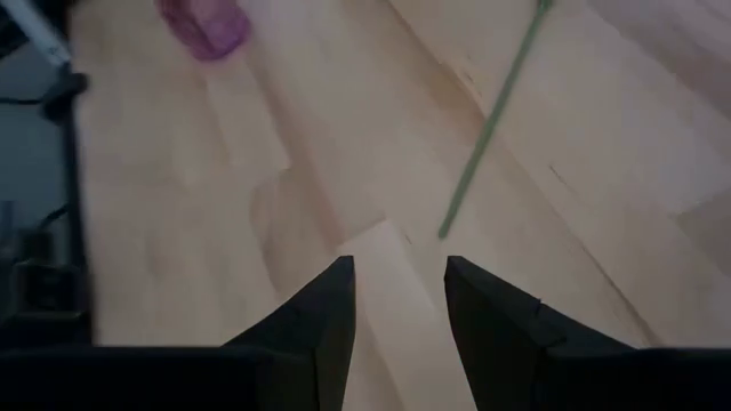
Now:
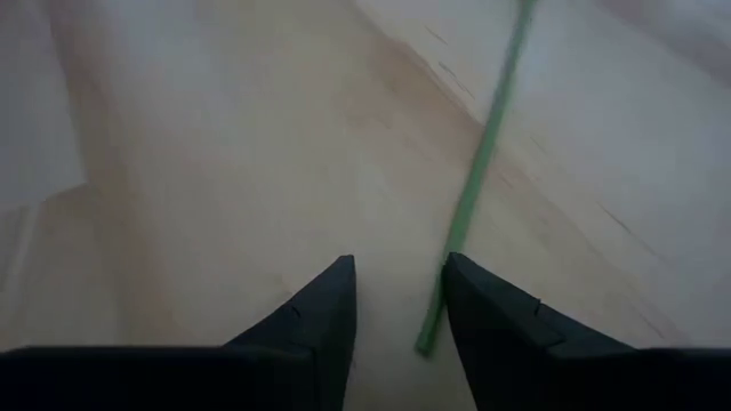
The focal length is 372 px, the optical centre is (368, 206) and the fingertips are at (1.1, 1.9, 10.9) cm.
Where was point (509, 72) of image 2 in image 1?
[516, 70]
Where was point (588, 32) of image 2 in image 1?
[583, 32]
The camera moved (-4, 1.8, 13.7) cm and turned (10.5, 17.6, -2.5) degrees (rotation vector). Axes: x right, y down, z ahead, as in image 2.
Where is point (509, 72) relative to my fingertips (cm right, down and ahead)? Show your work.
Same point in image 1: (516, 70)
Lens distortion: small
Corrected for the turn = (516, 70) rotated by (-10.5, -17.6, 2.5) degrees = (394, 154)
Shift in x = 394 - 509 = -115 px
Pixels from centre = 394 - 368 = 26 px
Depth = (focal length · move right - pixels from centre · move ahead) / shift = (372 · (-4) - 26 · 13.7) / (-115) = (-1488 - 356.2) / (-115) = -1844.2 / (-115) = 16.0 cm
Right of the camera = (x - centre x) · depth / focal length = (509 - 368) · 16.0 / 372 = 6.1 cm
Down from the camera = (y - centre y) · depth / focal length = (72 - 206) · 16.0 / 372 = -5.8 cm
Offset = (right, down, depth) - fingertips = (6.1, -5.8, 16.0) - (1.1, 1.9, 10.9) = (5.0, -7.7, 5.1) cm
Would the fingertips close on that exact spot? no
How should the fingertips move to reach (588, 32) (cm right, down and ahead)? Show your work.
Same point in image 1: (583, 32)
Lens distortion: small
Corrected for the turn = (583, 32) rotated by (-10.5, -17.6, 2.5) degrees = (447, 129)
Shift in x = 447 - 588 = -141 px
Pixels from centre = 447 - 368 = 79 px
Depth = (focal length · move right - pixels from centre · move ahead) / shift = (372 · (-4) - 79 · 13.7) / (-141) = (-1488 - 1082.3) / (-141) = -2570.3 / (-141) = 18.2 cm
Right of the camera ≈ 10.9 cm
Down from the camera ≈ -8.7 cm
Offset = (right, down, depth) - fingertips = (10.9, -8.7, 18.2) - (1.1, 1.9, 10.9) = (9.8, -10.6, 7.3) cm
Would the fingertips close on that exact spot? no
